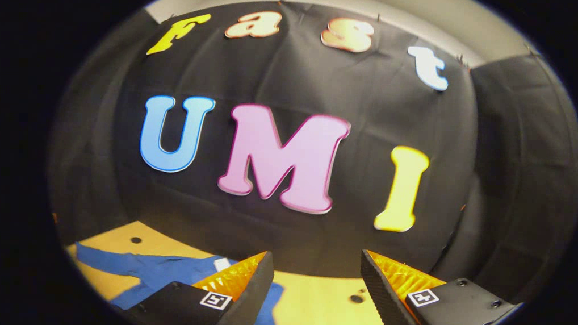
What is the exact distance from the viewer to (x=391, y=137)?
52.6 centimetres

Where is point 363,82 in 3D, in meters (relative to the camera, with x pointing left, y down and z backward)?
(-0.249, -0.326, -0.541)

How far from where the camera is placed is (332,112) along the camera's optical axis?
0.54 meters

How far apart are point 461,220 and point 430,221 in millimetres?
208

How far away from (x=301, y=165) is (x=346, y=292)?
0.57 metres

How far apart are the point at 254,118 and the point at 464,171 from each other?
2.861 ft

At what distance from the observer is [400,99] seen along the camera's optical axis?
20.88 inches

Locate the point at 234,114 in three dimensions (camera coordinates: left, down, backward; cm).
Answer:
(18.2, -18.1, -56.1)

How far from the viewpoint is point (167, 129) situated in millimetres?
573

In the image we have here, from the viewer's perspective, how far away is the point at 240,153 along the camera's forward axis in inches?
21.85

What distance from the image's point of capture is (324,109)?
1.780 ft

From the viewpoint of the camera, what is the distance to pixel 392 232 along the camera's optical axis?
20.38 inches

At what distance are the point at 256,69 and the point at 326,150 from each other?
41.3cm

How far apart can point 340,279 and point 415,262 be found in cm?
33.9

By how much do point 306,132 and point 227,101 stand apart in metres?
0.30

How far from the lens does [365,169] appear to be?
52.7cm

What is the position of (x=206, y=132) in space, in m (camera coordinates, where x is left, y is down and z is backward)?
(0.286, -0.121, -0.569)

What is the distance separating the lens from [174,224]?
607 mm
